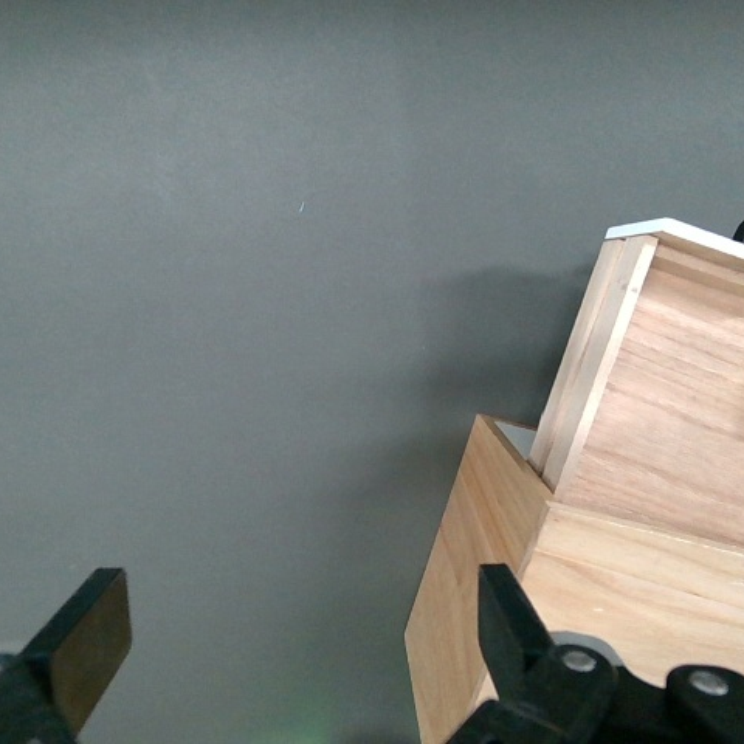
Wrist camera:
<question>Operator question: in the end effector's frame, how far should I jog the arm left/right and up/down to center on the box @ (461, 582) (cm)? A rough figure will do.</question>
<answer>Right by 11 centimeters, down by 14 centimeters.</answer>
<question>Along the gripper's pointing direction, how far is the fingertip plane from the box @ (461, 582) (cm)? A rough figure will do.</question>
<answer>33 centimeters.</answer>
